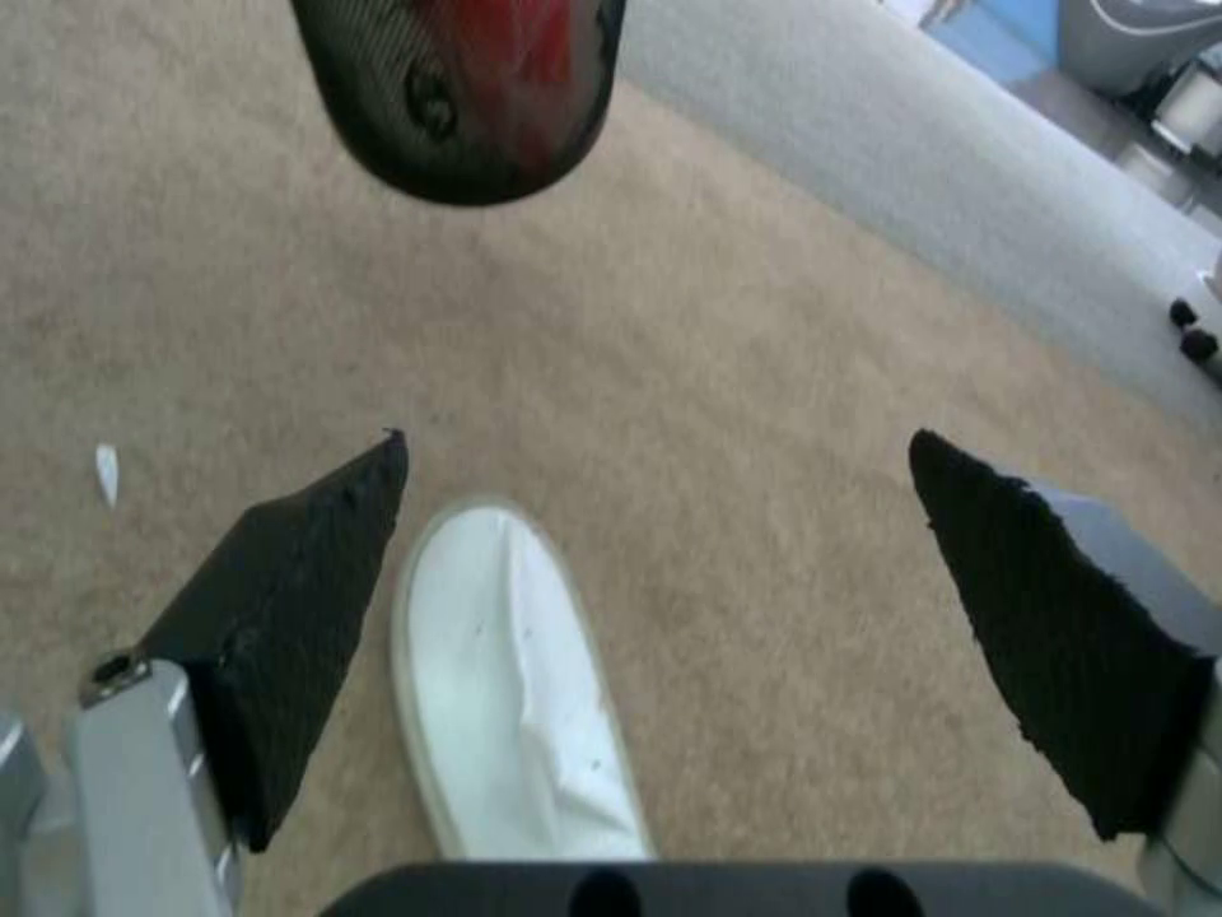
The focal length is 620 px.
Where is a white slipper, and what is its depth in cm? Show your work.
Pixel: (507, 715)
Edge pixels: (401, 724), (599, 669)
Size in the image = √((599 − 401)² + (724 − 669)²) = 205 px
Actual size ≈ 10.9 cm
Depth = focal length × actual size / size in the image = 620 × 10.9 / 205 = 33.0 cm
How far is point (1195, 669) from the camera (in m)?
0.072
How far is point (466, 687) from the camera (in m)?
0.316
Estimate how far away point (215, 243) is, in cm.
41.8
